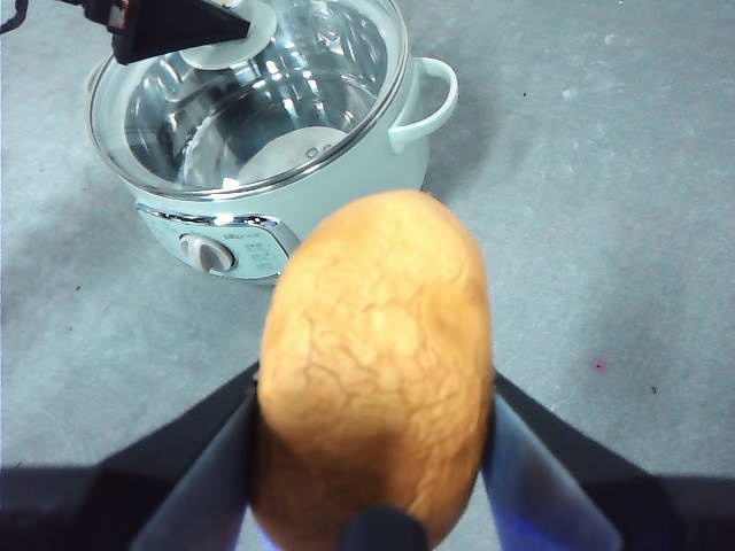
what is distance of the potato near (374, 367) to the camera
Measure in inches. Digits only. 3.6
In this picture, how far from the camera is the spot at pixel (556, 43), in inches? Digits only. 20.7
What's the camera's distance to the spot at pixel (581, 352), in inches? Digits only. 14.7
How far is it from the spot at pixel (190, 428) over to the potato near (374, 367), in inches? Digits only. 1.4
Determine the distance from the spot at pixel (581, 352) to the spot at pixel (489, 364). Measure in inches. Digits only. 11.7
